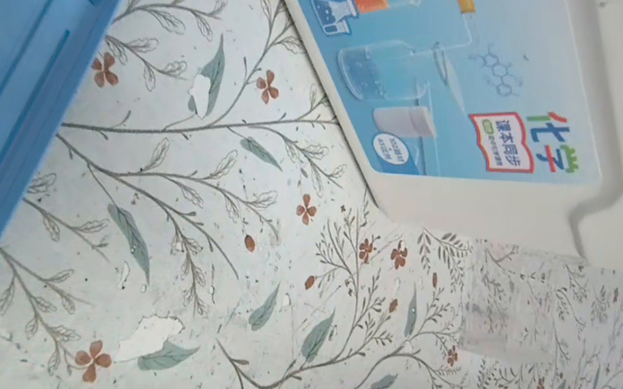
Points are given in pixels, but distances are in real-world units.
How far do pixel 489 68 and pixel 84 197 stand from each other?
15.7cm

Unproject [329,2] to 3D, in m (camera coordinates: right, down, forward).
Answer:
(0.004, -0.076, 0.241)

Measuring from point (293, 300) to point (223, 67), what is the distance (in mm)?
114

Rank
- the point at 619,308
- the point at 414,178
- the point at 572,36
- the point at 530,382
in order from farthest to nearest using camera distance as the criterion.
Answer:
the point at 619,308
the point at 530,382
the point at 414,178
the point at 572,36

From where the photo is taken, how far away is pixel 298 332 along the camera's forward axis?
0.283 m

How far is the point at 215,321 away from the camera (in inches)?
9.39

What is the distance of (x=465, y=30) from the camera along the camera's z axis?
218mm

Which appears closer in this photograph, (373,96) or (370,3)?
(370,3)

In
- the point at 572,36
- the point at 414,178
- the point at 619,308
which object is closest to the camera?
the point at 572,36

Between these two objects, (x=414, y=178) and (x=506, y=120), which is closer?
(x=506, y=120)

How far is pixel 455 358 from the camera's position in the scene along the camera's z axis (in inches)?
16.49

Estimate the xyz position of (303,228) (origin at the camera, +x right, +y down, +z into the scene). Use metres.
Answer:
(-0.007, 0.017, 0.283)

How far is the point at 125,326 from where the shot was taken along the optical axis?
20.1cm

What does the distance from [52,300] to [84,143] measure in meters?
0.055

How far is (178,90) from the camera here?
0.219m

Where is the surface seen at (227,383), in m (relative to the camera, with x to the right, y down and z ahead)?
(-0.041, 0.083, 0.246)

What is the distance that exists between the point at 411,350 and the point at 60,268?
254mm

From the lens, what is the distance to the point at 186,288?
22.5cm

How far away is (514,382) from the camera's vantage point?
0.503 m

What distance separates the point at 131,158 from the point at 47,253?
0.156 ft

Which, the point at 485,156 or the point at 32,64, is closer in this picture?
the point at 32,64

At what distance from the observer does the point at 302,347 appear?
0.287 metres

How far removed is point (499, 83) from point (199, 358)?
0.158 m
